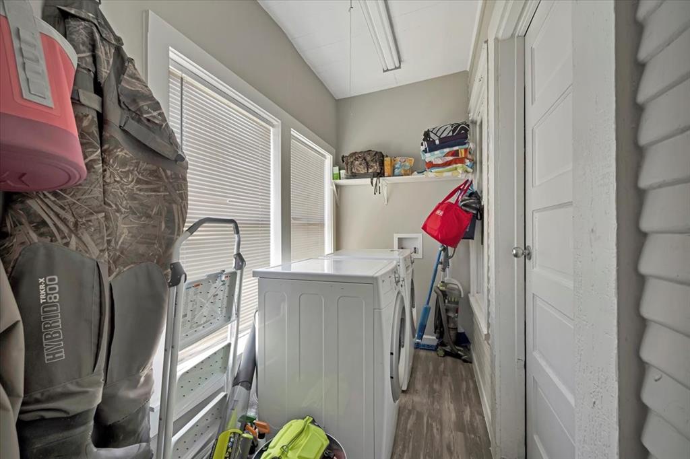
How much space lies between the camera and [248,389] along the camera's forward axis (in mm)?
1379

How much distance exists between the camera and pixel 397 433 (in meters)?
1.61

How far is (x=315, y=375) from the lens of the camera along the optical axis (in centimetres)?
131

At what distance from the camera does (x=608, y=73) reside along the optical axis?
42 centimetres

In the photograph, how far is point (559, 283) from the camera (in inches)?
37.7

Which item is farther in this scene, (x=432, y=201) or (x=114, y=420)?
(x=432, y=201)

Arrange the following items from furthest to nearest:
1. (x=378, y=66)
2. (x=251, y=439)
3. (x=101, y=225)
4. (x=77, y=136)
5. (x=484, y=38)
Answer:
1. (x=378, y=66)
2. (x=484, y=38)
3. (x=251, y=439)
4. (x=101, y=225)
5. (x=77, y=136)

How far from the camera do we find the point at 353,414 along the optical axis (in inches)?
49.1

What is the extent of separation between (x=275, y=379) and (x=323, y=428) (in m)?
0.35

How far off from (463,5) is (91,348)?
286cm

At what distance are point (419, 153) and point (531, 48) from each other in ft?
5.74

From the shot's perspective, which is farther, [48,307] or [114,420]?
[114,420]

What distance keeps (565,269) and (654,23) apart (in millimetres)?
797

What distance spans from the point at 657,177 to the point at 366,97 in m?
3.19

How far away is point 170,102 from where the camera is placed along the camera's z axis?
4.18ft

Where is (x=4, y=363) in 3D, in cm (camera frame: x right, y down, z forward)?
(-68, 27, 50)

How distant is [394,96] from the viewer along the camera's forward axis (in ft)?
9.94

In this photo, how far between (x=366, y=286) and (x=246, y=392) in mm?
900

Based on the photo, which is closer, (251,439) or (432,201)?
(251,439)

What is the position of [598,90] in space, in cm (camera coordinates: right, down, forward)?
(46, -25, 45)

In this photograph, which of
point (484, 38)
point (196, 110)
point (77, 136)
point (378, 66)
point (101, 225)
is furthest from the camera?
point (378, 66)

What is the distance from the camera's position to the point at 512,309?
1.33 meters

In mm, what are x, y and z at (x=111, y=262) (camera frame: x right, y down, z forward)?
(-742, 106, 792)
